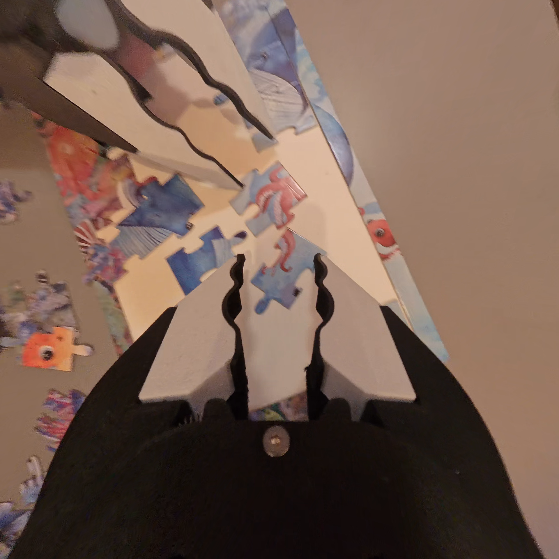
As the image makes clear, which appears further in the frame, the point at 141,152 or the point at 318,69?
the point at 318,69

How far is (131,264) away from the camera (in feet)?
0.586

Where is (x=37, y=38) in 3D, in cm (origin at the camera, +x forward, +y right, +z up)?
(10.3, -10.6, 10.6)

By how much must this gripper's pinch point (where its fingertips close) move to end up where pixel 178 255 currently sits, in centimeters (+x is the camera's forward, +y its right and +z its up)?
(2.3, -7.6, 0.3)

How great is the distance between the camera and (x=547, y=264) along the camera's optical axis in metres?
0.149

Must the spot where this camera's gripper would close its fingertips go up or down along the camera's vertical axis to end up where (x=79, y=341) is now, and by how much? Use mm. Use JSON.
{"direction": "down", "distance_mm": 63}

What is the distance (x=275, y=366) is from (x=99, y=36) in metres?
0.210

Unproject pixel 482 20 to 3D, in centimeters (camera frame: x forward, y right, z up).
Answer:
(15.8, 13.6, 17.4)

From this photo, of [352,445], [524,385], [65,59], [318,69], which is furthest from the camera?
[318,69]

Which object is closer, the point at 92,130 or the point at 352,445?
the point at 352,445

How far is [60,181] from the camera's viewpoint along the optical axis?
7.39 inches

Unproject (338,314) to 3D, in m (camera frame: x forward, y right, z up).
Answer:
(0.089, 0.022, -0.013)

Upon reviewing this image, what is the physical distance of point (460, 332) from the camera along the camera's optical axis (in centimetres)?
15.3

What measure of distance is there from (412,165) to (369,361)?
150mm

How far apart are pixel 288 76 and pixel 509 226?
0.603 ft

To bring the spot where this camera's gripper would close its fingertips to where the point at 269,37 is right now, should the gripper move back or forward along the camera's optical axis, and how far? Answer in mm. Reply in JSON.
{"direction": "forward", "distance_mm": 21}

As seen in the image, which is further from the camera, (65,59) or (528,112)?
(528,112)

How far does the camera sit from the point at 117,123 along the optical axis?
12.0 centimetres

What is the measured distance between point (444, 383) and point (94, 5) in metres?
0.213

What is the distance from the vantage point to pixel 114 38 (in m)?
0.125

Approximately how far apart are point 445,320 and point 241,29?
0.842 ft

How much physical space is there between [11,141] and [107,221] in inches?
4.44

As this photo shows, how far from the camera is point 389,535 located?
38 millimetres

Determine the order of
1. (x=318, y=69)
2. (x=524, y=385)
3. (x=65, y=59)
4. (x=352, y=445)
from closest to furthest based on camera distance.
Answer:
(x=352, y=445), (x=65, y=59), (x=524, y=385), (x=318, y=69)

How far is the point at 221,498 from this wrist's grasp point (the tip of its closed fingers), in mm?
124

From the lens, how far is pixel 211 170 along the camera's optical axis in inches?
5.89

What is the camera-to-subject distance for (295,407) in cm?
16.2
